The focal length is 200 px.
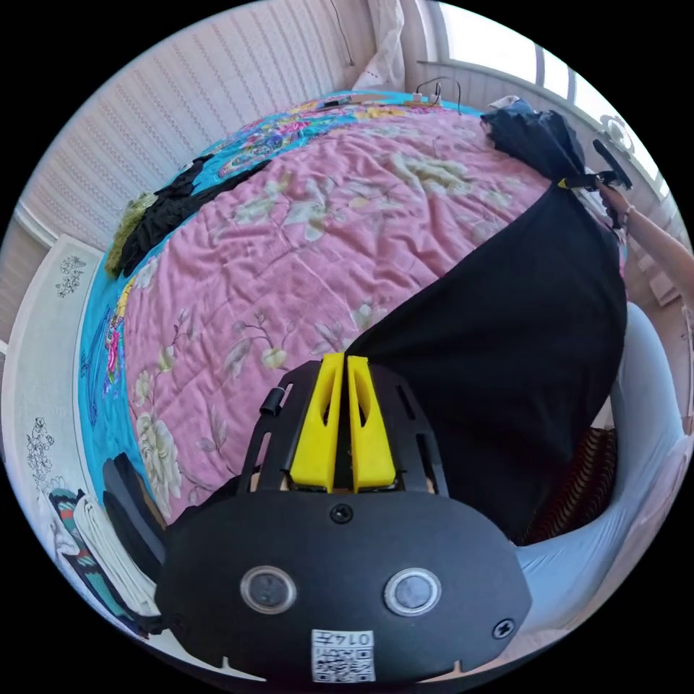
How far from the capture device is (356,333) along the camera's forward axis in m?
0.240

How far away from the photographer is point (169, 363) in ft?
0.940

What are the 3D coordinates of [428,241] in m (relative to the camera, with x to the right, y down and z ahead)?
(0.118, -0.169, 0.268)

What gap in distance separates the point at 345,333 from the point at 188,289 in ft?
1.124

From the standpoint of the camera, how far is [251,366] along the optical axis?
0.247m

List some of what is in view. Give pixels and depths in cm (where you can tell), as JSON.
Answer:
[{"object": "black long pants", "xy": [506, 347]}, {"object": "pink flowered quilt", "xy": [289, 238], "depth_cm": 30.5}]

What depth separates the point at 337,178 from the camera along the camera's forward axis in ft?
1.137

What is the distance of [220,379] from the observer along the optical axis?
0.259 metres

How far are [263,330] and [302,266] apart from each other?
11.0 centimetres

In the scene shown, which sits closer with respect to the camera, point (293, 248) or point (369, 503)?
point (369, 503)

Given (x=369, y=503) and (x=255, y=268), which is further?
(x=255, y=268)

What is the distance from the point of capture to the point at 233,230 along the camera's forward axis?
0.333m

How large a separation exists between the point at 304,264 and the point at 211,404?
24.9 cm

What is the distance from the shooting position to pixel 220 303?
0.290 meters

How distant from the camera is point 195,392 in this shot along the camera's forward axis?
0.265 meters

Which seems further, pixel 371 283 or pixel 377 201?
pixel 377 201

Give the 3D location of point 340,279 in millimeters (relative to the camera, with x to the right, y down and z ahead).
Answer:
(-14, -101, 265)

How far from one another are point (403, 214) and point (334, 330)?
0.242 metres
